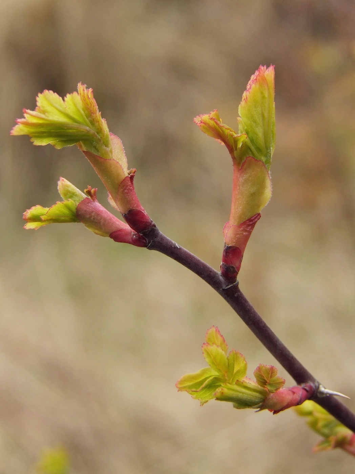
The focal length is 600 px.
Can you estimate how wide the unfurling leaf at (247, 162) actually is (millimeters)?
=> 10 millimeters
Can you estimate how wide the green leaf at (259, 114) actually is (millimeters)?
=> 4 millimeters
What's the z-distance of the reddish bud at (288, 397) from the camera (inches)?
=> 2.8 inches
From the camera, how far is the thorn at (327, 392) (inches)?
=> 3.0 inches
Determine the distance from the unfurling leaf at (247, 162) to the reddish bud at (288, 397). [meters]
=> 0.028 meters
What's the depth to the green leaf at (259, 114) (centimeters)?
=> 6.6 centimeters
